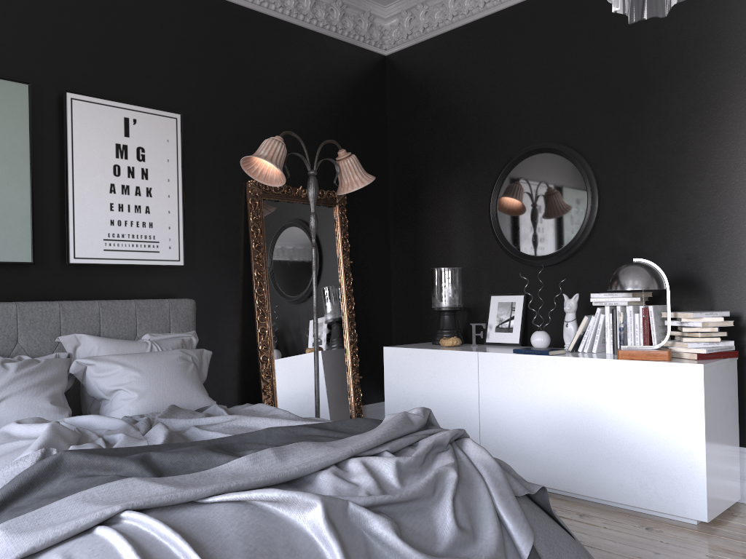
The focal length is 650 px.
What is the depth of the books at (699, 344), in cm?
382.7
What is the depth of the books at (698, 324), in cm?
383.1
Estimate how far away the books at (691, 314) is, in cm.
382.5
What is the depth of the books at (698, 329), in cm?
383.1
